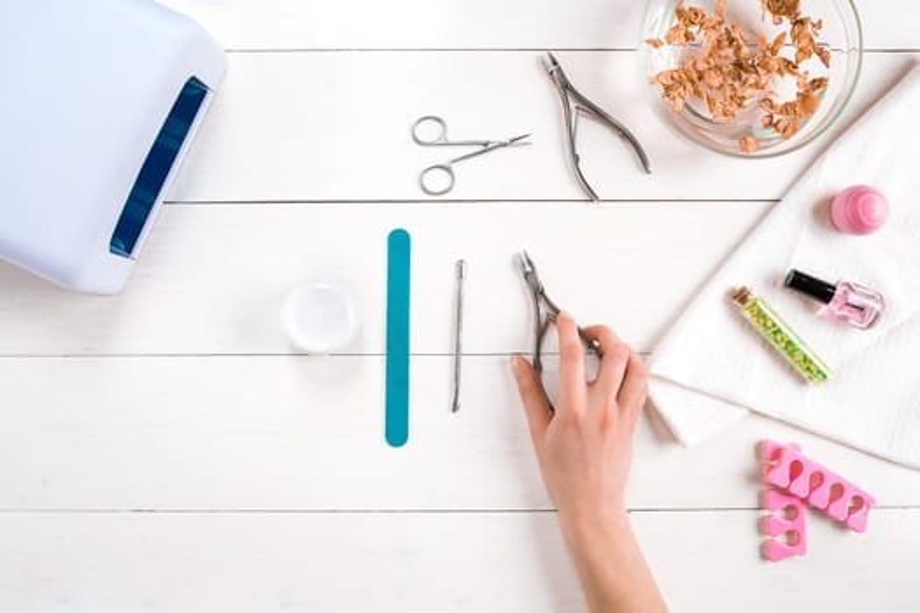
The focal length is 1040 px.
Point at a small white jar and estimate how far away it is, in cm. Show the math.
Position in the image: (319, 317)
Edges: (283, 307), (356, 328)
Apparent span = sqrt((356 - 283)^2 + (328 - 307)^2) = 76 px
Actual span: about 6.2 cm
Depth = focal length * actual span / apparent span = 1040 * 6.2 / 76 = 84.8 cm
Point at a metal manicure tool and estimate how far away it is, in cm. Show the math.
Position in the image: (458, 335)
Edges: (454, 412), (461, 260)
Apparent span = sqrt((461 - 454)^2 + (412 - 260)^2) = 152 px
Actual span: about 12.4 cm
Depth = focal length * actual span / apparent span = 1040 * 12.4 / 152 = 84.8 cm
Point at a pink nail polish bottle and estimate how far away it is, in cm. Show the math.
Position in the image: (840, 300)
Edges: (785, 277), (880, 316)
Apparent span = sqrt((880 - 785)^2 + (316 - 277)^2) = 103 px
Actual span: about 8.0 cm
Depth = focal length * actual span / apparent span = 1040 * 8.0 / 103 = 80.8 cm
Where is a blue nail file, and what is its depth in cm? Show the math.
Position in the image: (398, 335)
Edges: (396, 445), (398, 230)
Apparent span = sqrt((398 - 396)^2 + (445 - 230)^2) = 215 px
Actual span: about 17.4 cm
Depth = focal length * actual span / apparent span = 1040 * 17.4 / 215 = 84.2 cm
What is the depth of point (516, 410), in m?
0.845
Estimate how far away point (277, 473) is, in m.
0.849
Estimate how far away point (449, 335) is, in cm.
84.8
